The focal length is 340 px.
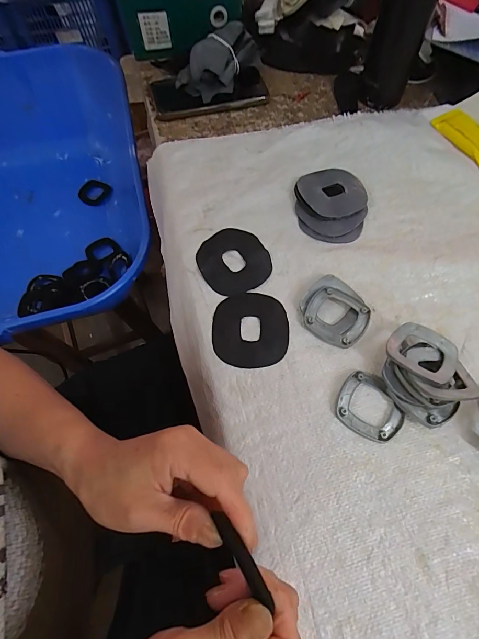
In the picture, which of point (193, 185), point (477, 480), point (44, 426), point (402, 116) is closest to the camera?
point (44, 426)

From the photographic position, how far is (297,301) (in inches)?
14.22

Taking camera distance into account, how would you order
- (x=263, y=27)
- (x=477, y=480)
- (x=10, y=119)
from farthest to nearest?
(x=10, y=119), (x=263, y=27), (x=477, y=480)

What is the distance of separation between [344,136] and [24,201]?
67.9cm

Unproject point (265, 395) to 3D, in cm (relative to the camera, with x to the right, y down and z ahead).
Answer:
(2.6, 7.3, 32.0)

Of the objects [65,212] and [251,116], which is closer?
[251,116]

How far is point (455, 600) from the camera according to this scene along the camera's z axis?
0.249 m

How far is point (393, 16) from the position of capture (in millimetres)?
439

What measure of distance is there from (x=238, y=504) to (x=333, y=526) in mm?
131

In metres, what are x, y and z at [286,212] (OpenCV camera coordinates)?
(0.059, -0.130, 0.417)

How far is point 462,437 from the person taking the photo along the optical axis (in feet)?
0.983

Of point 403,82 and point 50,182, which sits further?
point 50,182

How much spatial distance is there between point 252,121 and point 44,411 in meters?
0.454

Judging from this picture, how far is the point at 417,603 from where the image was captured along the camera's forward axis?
250 millimetres

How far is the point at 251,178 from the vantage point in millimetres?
440

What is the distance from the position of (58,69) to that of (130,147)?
29.5cm

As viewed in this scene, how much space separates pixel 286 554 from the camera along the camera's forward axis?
265 mm

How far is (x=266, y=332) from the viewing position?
1.142ft

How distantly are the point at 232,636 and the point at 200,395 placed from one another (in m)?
0.214

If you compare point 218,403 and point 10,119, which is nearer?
point 218,403

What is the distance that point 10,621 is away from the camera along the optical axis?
0.738 ft

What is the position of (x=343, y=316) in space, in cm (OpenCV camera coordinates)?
(11.1, -0.3, 35.4)

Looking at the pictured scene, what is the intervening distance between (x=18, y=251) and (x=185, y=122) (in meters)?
0.469
